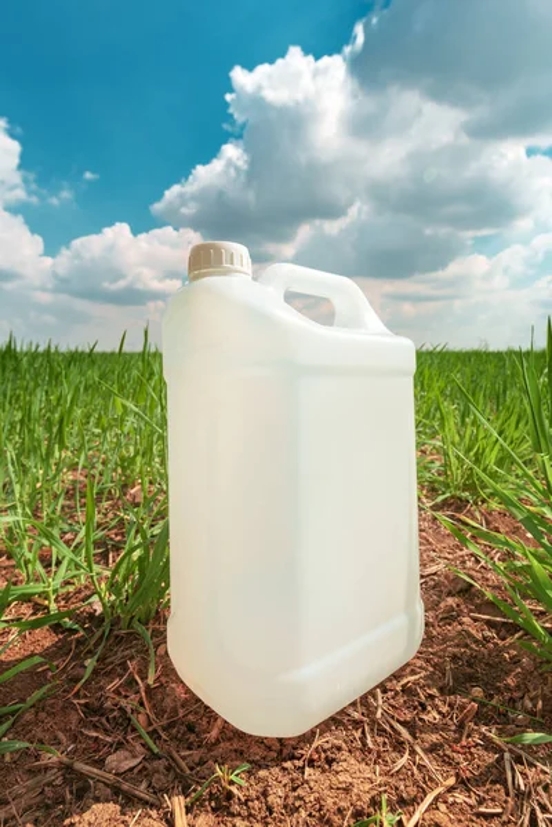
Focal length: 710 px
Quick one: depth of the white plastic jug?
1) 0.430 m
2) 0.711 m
1
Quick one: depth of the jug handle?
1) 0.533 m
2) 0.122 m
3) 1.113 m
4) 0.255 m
1
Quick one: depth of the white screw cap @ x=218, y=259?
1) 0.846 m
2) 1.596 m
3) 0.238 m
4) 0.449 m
4
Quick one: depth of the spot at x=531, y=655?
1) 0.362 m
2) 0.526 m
2
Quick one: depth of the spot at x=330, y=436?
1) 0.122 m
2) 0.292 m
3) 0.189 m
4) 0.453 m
4
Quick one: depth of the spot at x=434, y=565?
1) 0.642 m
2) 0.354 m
1
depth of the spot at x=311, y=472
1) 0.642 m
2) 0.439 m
2
